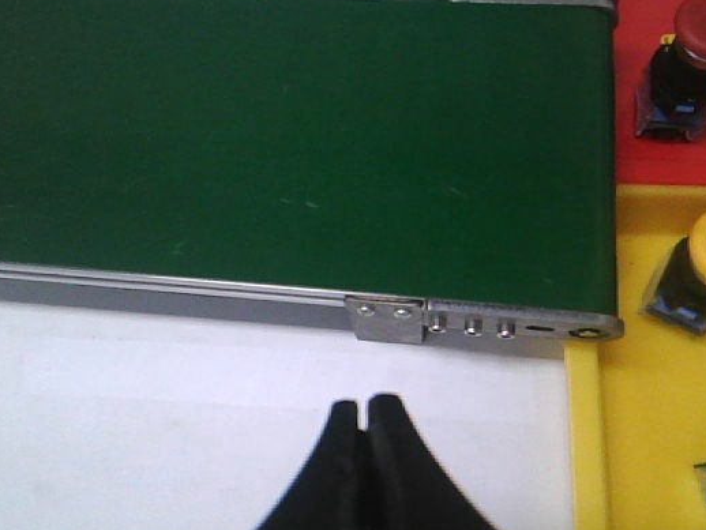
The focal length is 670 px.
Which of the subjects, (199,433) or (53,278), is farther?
(199,433)

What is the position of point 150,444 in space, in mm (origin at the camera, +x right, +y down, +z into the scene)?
(-100, 89, 333)

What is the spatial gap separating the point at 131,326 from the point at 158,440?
0.062 meters

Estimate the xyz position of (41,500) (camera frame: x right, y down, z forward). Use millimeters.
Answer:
(-150, 114, 328)

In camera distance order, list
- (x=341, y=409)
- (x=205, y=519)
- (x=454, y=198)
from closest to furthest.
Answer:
(x=341, y=409)
(x=454, y=198)
(x=205, y=519)

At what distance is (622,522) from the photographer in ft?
0.998

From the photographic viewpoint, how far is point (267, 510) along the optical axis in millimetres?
319

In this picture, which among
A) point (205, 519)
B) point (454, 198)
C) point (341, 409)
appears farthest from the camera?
point (205, 519)

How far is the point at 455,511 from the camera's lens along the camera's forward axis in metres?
0.078

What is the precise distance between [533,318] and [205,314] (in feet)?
0.545

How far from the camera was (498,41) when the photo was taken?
0.312 m

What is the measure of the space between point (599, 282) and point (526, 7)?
0.137 m

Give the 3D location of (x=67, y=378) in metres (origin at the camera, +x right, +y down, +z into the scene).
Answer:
(-0.146, 0.058, 0.347)

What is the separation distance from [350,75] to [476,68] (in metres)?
0.058

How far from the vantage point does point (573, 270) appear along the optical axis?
0.900ft

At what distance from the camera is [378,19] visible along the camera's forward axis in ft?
1.051

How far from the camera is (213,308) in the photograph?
334mm

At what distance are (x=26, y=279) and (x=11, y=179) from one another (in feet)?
0.154

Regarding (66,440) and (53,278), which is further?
(66,440)

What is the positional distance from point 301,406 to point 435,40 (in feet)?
0.617

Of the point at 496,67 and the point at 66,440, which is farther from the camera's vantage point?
the point at 66,440

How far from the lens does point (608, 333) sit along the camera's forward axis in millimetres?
272

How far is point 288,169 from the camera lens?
11.75 inches
